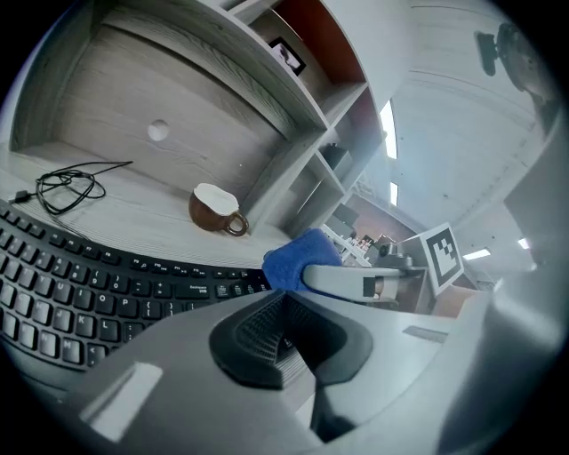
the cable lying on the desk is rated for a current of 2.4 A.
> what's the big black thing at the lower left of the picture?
a computer keyboard
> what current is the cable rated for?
2.4 A
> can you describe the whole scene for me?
it's a fisheye view over a light wood desk with shelving, seen past a grey gripper with dark jaws. a keyboard, a mug and a tangled cable sit on the desk, and something soft and blue is by another gripper-like arm. to the right there's a bright room with ceiling lights and a black and white square marker.
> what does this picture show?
a robot gripper's view of a desk with a black keyboard, a brown and white mug, a coiled black cable and a blue cloth-like item, with wooden shelves behind.
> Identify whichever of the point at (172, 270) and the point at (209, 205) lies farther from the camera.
point at (209, 205)
